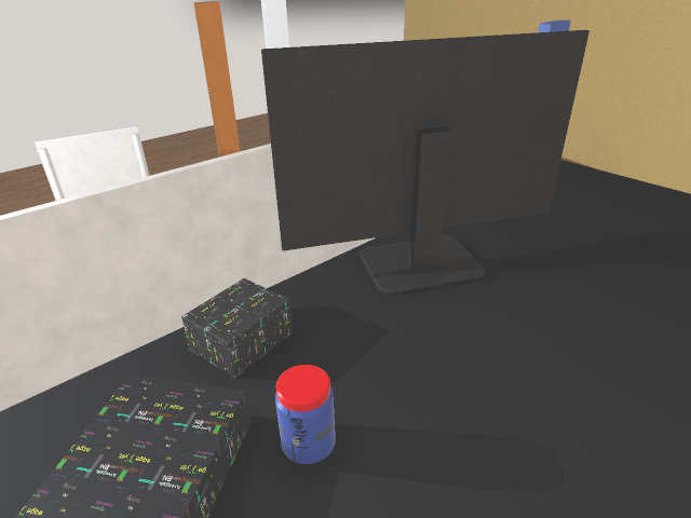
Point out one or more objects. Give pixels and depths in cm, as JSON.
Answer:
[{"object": "box", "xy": [239, 326], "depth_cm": 71.3}, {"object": "monitor", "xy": [417, 144], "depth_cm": 82.7}, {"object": "jar", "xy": [306, 413], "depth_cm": 54.4}]

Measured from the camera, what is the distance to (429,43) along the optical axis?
0.755 meters

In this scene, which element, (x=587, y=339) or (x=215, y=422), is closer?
(x=215, y=422)

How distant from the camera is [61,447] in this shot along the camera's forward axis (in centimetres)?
62.1

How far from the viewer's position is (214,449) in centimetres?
54.5

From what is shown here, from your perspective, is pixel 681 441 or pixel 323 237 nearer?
pixel 681 441

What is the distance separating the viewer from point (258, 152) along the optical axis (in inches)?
43.04

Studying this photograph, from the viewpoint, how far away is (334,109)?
77.0 centimetres

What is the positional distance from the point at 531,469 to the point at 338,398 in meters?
0.261

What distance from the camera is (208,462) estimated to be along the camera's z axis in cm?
53.1

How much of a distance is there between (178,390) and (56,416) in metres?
0.194

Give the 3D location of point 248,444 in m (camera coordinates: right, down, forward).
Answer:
(-0.124, 0.238, 0.619)

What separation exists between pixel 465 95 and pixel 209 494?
0.701 meters

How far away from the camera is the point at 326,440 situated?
580 mm

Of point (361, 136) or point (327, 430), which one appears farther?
point (361, 136)

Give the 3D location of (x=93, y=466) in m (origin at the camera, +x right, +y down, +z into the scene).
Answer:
(-0.276, 0.228, 0.529)

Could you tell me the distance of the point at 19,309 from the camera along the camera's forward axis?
0.885 m

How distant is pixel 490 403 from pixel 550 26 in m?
1.606
